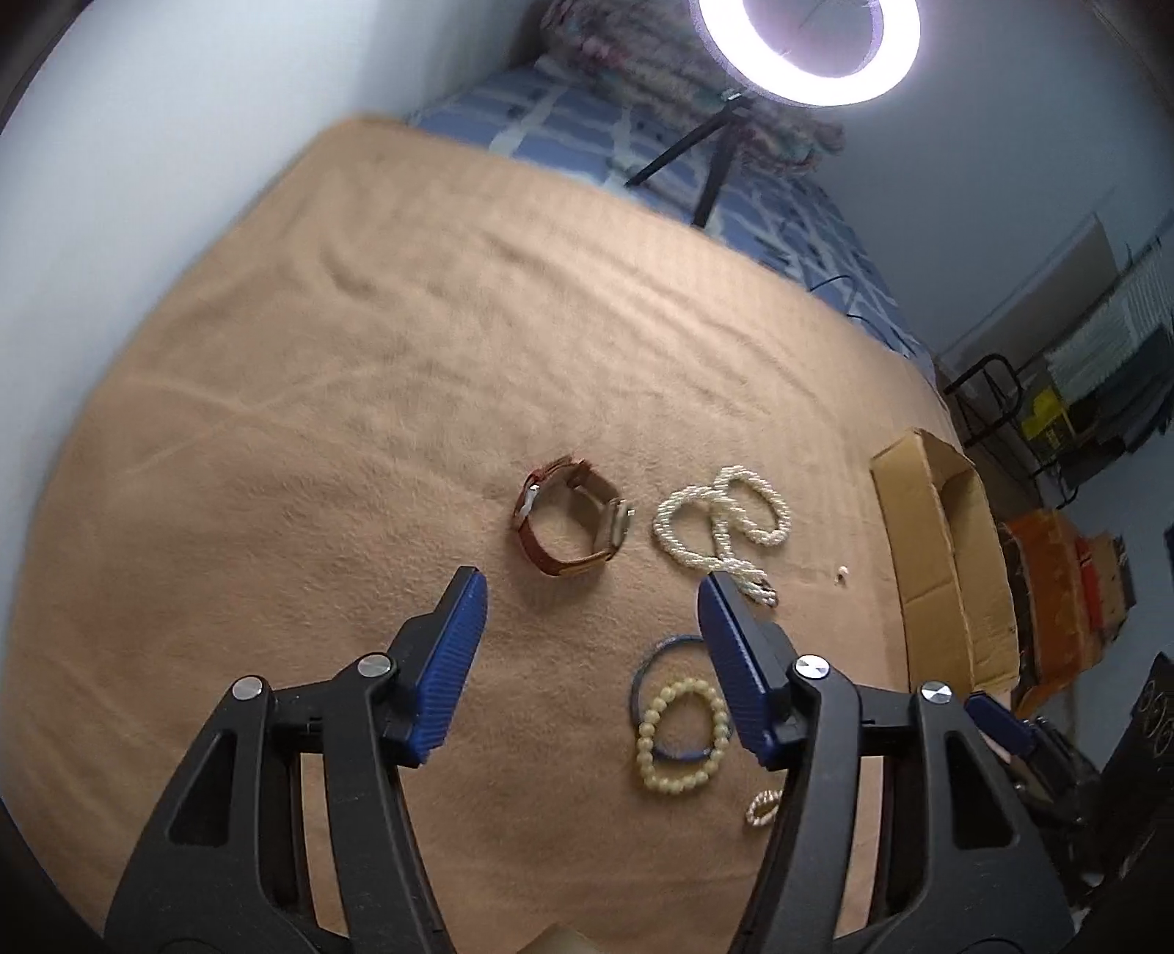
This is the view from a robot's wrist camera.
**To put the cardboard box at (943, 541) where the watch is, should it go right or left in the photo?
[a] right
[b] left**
[b] left

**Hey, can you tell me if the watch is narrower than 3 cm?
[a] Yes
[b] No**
[b] No

